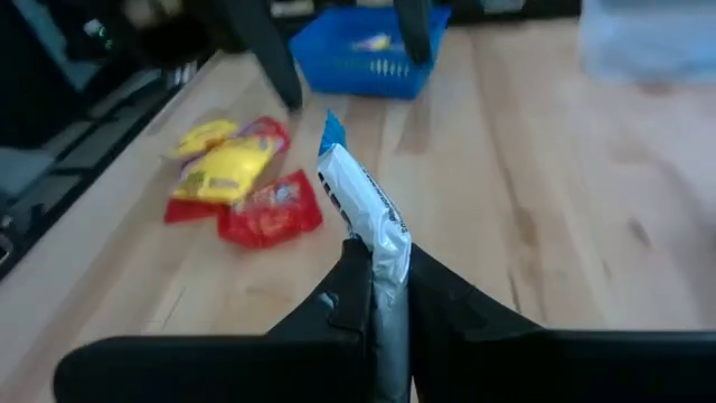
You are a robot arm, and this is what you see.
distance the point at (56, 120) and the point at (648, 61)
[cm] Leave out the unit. 274.5
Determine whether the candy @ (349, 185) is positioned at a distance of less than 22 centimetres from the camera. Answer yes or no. Yes.
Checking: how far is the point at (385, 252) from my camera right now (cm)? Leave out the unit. 9.4
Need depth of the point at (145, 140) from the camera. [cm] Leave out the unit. 39.0
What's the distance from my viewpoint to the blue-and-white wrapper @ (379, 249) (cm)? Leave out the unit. 9.5
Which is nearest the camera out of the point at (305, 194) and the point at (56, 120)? point at (305, 194)
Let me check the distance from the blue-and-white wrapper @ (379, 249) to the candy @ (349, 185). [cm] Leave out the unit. 2.1
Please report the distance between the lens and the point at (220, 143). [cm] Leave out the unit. 31.8
